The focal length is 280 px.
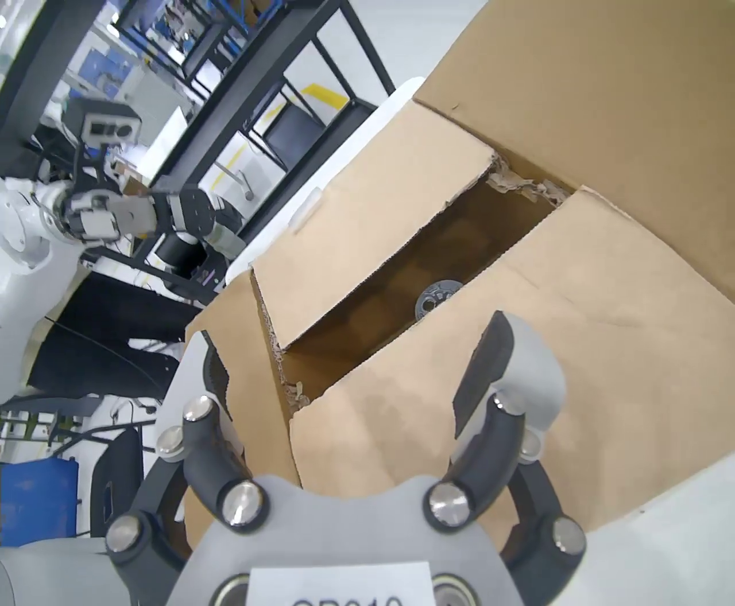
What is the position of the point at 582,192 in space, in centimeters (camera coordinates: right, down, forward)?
(11.5, -5.8, 13.6)

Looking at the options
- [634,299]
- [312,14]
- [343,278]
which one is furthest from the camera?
[312,14]

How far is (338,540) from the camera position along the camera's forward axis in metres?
0.05

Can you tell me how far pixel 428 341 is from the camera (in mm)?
163

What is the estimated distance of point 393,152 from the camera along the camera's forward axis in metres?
0.23

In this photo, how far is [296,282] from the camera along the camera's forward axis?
267 mm

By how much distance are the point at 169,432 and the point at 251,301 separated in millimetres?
224

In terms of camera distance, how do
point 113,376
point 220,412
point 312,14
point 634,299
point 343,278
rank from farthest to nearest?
point 113,376
point 312,14
point 343,278
point 634,299
point 220,412

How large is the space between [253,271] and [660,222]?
325mm

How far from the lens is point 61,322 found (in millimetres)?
644

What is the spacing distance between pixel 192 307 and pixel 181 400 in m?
1.08

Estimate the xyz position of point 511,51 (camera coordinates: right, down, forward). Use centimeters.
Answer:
(10.5, -17.8, 17.6)

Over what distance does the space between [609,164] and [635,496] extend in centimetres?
15.0

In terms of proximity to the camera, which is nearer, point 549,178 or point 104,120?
point 549,178

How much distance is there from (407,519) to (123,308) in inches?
40.00

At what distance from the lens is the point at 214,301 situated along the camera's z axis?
0.32 m

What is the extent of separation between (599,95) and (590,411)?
6.55 inches

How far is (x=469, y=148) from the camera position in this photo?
188 mm

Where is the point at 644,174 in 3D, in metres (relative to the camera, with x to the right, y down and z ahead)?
(0.134, -0.062, 0.118)

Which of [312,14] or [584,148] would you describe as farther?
[312,14]

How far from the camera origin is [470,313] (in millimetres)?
153

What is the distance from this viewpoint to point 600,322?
0.392 feet

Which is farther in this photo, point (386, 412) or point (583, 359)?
point (386, 412)
